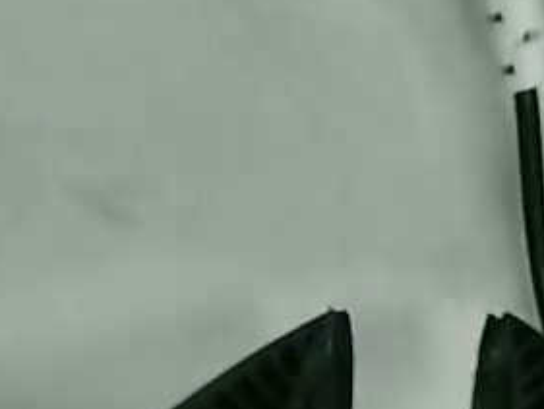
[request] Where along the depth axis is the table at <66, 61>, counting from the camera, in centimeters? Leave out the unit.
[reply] 13.8
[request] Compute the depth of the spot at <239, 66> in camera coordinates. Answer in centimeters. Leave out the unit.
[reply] 13.4
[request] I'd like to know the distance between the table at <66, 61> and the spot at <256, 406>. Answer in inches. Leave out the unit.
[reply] 2.4
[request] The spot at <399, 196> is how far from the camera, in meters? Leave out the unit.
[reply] 0.133
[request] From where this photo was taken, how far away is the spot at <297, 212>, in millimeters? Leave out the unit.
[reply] 135
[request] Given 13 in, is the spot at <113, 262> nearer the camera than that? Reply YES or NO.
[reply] YES
